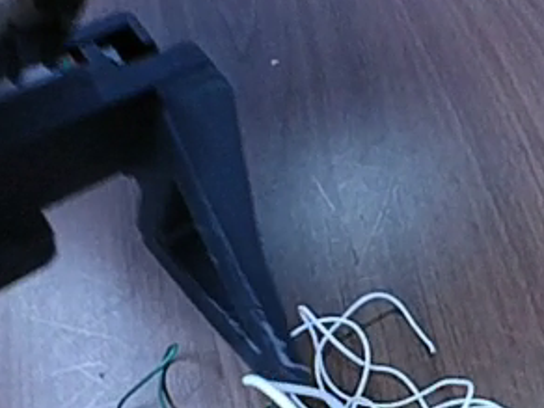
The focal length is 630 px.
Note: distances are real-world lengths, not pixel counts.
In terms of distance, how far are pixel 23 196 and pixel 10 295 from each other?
199mm

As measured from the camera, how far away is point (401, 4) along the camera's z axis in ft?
1.21

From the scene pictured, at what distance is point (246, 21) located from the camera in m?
0.39

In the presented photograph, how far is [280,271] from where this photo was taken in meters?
0.30

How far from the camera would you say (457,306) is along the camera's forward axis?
276 mm

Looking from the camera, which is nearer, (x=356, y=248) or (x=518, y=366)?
(x=518, y=366)

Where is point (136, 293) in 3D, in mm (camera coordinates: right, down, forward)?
(-68, 45, 313)

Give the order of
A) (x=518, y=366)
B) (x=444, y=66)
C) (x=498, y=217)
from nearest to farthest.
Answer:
(x=518, y=366) → (x=498, y=217) → (x=444, y=66)

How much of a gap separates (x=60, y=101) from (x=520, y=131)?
248 millimetres

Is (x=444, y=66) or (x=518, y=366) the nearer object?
(x=518, y=366)

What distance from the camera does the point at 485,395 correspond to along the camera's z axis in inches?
10.05

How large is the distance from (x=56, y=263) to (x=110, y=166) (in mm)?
186

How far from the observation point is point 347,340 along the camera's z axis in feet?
0.92

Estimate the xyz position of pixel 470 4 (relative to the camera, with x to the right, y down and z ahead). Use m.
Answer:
(0.119, -0.121, 0.358)

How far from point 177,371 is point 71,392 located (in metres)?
0.06

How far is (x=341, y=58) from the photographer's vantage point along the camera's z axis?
35.6 centimetres

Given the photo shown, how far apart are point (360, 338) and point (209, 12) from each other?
232mm

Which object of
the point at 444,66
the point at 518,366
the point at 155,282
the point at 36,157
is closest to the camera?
the point at 36,157

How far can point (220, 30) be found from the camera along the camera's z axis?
0.39m

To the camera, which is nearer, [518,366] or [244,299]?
[244,299]

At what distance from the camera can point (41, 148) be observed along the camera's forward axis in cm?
14.1

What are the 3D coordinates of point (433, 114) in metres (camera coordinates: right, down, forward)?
(0.085, -0.048, 0.326)

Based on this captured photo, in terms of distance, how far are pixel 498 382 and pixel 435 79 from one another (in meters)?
0.17
